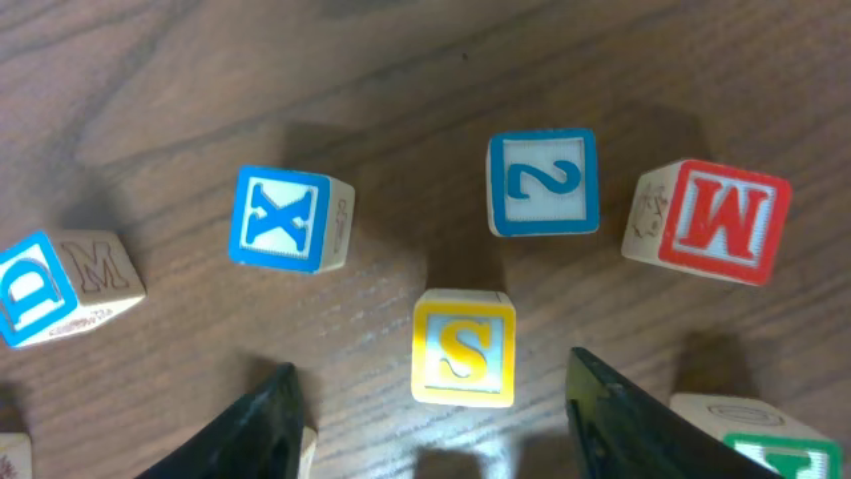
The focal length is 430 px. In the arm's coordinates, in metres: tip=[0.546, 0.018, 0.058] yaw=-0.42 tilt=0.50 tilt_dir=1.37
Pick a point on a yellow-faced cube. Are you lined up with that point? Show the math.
Yellow-faced cube: pixel (466, 319)
Where the gripper would land: (434, 363)
Error right in the image ≈ 0.010 m
Error up in the image ≈ 0.013 m
Image right, in the arm's axes = (cos(yaw), sin(yaw)) = (cos(-0.42), sin(-0.42)) = (0.913, -0.408)
Image up, in the arm's axes = (-sin(yaw), cos(yaw)) = (0.408, 0.913)
Move = error right × image right + error up × image up = 0.010 × (0.913, -0.408) + 0.013 × (0.408, 0.913) = (0.014, 0.008) m
Target = tip + move = (0.546, 0.018) + (0.014, 0.008) = (0.560, 0.026) m
Length of the move = √(0.014² + 0.008²) = 0.016 m
Lined up (within 0.02 m)? 0.016 < 0.02, so yes
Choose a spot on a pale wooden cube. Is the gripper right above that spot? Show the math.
Pale wooden cube: pixel (742, 421)
Where the gripper would land: (434, 363)
Error right in the image ≈ 0.090 m
Error up in the image ≈ -0.017 m
Image right, in the arm's axes = (cos(yaw), sin(yaw)) = (cos(-0.42), sin(-0.42)) = (0.913, -0.408)
Image up, in the arm's axes = (-sin(yaw), cos(yaw)) = (0.408, 0.913)
Move = error right × image right + error up × image up = 0.090 × (0.913, -0.408) + (-0.017) × (0.408, 0.913) = (0.075, -0.052) m
Target = tip + move = (0.546, 0.018) + (0.075, -0.052) = (0.621, -0.034) m
Length of the move = √(0.075² + (-0.052)²) = 0.091 m
Lined up (within 0.02 m)? 0.091 ≥ 0.02, so no
